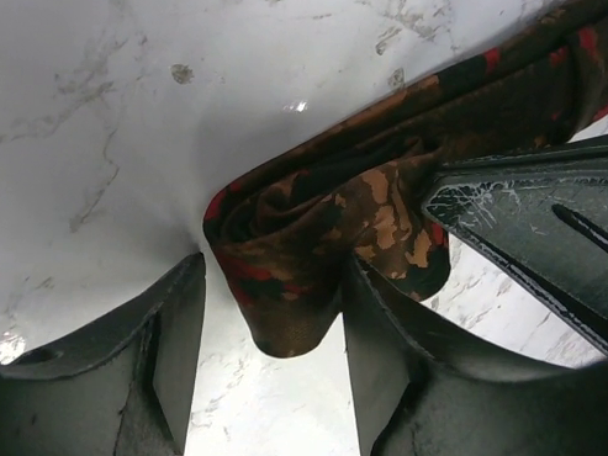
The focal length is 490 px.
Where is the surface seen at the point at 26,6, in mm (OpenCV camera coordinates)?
(-57, -45, 93)

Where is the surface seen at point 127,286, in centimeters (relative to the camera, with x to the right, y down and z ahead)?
(-5.2, 1.7, 14.1)

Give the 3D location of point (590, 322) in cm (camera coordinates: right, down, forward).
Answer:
(8.2, 2.7, 14.3)

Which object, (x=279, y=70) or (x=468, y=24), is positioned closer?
(x=279, y=70)

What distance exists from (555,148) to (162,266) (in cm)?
12.4

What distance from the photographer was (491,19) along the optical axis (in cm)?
16.8

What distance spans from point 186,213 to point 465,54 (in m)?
0.112

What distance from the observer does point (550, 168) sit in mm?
135

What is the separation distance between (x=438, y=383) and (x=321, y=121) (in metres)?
0.103

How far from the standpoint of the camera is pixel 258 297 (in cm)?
14.3

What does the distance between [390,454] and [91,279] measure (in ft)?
0.298

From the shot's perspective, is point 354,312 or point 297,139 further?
point 297,139

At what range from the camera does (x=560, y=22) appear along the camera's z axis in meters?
0.177

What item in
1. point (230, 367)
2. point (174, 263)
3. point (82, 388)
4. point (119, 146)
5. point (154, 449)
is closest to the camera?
point (82, 388)

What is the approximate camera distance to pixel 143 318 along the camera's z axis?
9.3 centimetres

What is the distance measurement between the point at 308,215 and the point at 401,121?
5.2cm

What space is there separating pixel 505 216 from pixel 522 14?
0.086 m

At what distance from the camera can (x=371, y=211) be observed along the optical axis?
0.142 metres

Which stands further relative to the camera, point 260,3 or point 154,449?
point 260,3

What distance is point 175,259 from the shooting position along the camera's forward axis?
0.146 m

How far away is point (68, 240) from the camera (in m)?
0.124

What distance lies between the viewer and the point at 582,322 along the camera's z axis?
14.3 cm

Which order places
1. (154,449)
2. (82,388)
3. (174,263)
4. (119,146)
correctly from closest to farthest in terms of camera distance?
(82,388)
(154,449)
(119,146)
(174,263)
